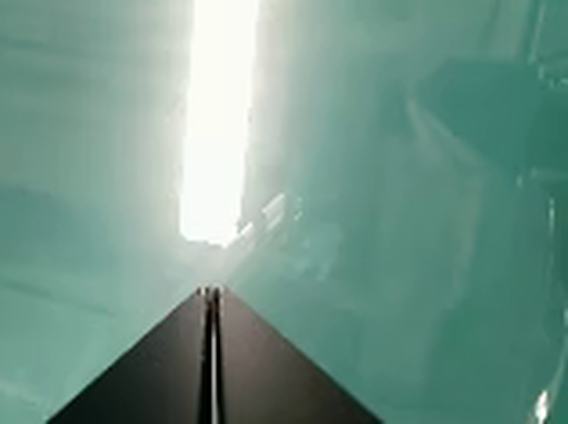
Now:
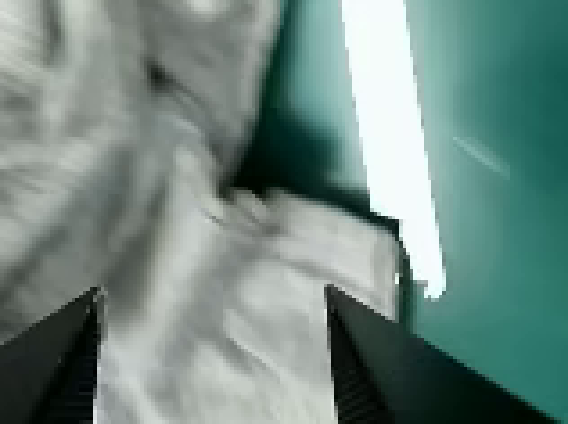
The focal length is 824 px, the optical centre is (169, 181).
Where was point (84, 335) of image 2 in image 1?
on the gripper
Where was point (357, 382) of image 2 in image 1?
on the gripper
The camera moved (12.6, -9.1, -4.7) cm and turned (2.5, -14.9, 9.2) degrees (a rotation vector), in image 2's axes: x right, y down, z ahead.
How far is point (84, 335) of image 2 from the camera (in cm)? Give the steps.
Match in image 1: it moves with the camera, so can't triangulate
Depth by eye ~ 15.0 cm
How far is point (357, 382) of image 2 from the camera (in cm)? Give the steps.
Match in image 1: it moves with the camera, so can't triangulate
Depth by eye ~ 14.1 cm
